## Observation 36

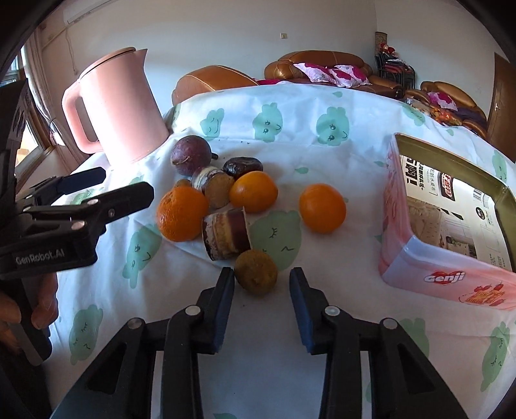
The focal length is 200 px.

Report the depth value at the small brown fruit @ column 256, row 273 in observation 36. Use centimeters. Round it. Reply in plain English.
The picture puts the small brown fruit @ column 256, row 273 in observation 36 at a depth of 11 cm.

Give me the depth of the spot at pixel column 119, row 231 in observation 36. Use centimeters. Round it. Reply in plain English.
The camera depth at the spot at pixel column 119, row 231 in observation 36 is 18 cm.

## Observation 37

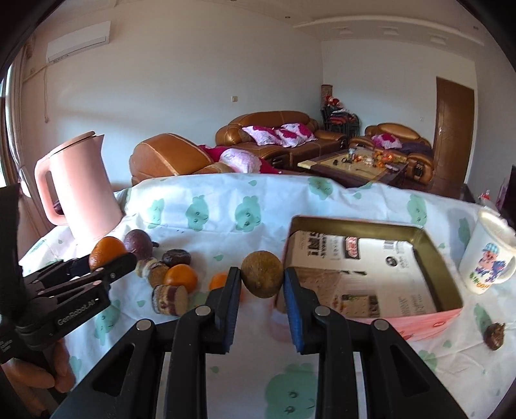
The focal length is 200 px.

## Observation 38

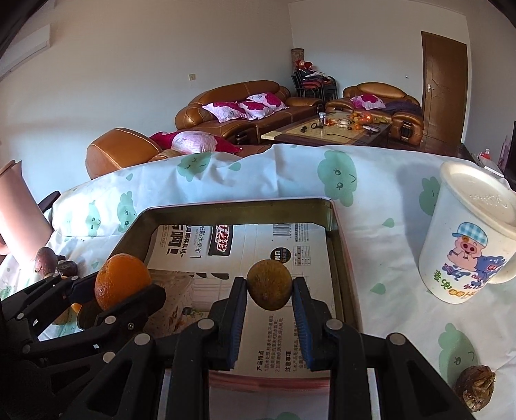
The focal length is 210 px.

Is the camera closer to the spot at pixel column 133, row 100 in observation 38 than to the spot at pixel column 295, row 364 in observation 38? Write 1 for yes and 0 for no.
0

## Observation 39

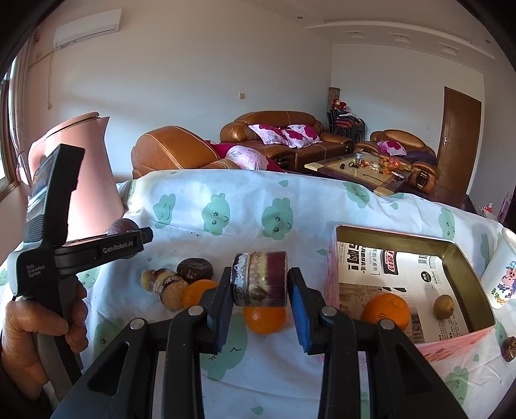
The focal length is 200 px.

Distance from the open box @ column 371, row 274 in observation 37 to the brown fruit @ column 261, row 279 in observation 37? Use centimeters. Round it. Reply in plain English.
The distance from the brown fruit @ column 261, row 279 in observation 37 to the open box @ column 371, row 274 in observation 37 is 18 cm.

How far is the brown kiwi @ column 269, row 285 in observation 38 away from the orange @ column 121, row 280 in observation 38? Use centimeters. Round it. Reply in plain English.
The distance separating the brown kiwi @ column 269, row 285 in observation 38 and the orange @ column 121, row 280 in observation 38 is roughly 10 cm.

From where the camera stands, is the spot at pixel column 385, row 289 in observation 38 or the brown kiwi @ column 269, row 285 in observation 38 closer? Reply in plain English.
Comparing the spot at pixel column 385, row 289 in observation 38 with the brown kiwi @ column 269, row 285 in observation 38, the nearer to the camera is the brown kiwi @ column 269, row 285 in observation 38.

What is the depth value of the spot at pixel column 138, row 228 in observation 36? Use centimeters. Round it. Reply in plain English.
Measured from the camera, the spot at pixel column 138, row 228 in observation 36 is 17 cm away.

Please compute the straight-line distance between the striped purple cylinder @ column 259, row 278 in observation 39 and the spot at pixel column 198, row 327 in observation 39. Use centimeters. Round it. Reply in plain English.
Measured point to point, the striped purple cylinder @ column 259, row 278 in observation 39 and the spot at pixel column 198, row 327 in observation 39 are 4 cm apart.

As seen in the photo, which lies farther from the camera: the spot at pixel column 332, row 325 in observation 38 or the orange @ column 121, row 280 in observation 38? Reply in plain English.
As for the spot at pixel column 332, row 325 in observation 38 and the orange @ column 121, row 280 in observation 38, the farther away is the orange @ column 121, row 280 in observation 38.

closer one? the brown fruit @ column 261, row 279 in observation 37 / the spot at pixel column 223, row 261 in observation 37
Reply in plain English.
The brown fruit @ column 261, row 279 in observation 37 and the spot at pixel column 223, row 261 in observation 37 differ in depth, and the closer of them is the brown fruit @ column 261, row 279 in observation 37.

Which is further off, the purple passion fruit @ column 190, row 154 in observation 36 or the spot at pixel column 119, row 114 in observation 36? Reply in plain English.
Between the purple passion fruit @ column 190, row 154 in observation 36 and the spot at pixel column 119, row 114 in observation 36, the more distant from the lens is the spot at pixel column 119, row 114 in observation 36.

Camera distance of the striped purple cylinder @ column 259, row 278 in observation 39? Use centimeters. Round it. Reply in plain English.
As far as I can tell, the striped purple cylinder @ column 259, row 278 in observation 39 is 10 cm from the camera.

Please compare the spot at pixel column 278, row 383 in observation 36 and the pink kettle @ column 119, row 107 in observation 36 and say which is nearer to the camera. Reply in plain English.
Looking at the spot at pixel column 278, row 383 in observation 36 and the pink kettle @ column 119, row 107 in observation 36, what sits nearer the lens is the spot at pixel column 278, row 383 in observation 36.

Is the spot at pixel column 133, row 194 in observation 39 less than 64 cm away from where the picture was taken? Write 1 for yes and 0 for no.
1

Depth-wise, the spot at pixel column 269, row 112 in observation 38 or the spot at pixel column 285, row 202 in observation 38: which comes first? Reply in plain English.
Comparing the spot at pixel column 269, row 112 in observation 38 and the spot at pixel column 285, row 202 in observation 38, the smaller distance from the camera belongs to the spot at pixel column 285, row 202 in observation 38.

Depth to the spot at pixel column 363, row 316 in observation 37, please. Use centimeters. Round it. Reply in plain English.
Seen from the camera, the spot at pixel column 363, row 316 in observation 37 lies at a depth of 17 cm.

